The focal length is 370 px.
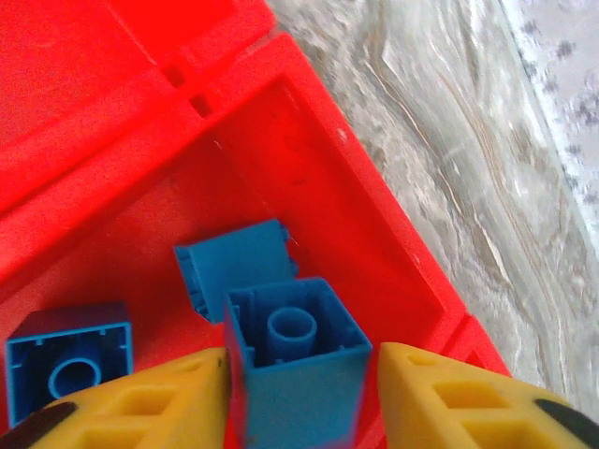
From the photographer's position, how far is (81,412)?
0.061 m

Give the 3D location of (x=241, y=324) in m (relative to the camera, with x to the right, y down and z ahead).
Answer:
(-0.017, 0.028, 0.102)

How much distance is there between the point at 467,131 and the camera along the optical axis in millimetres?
258

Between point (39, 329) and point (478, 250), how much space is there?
25.7cm

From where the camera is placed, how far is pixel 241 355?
0.086m

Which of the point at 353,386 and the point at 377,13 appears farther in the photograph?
the point at 377,13

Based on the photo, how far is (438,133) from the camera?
244mm

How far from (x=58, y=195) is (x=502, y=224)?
0.930 ft

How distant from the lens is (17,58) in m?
0.138

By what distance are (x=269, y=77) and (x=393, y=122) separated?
143 mm

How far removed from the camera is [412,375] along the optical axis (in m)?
0.072

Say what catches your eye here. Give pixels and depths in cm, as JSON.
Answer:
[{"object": "small blue plastic brick", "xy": [281, 330], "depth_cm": 9.8}]

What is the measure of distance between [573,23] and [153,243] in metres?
0.338

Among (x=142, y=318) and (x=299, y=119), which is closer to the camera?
(x=299, y=119)

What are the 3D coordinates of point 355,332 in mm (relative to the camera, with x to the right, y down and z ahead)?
(13, 27, 90)

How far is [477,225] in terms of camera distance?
26.1 centimetres

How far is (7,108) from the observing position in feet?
0.445

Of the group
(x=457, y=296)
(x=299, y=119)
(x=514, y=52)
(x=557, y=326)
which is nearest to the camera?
(x=299, y=119)
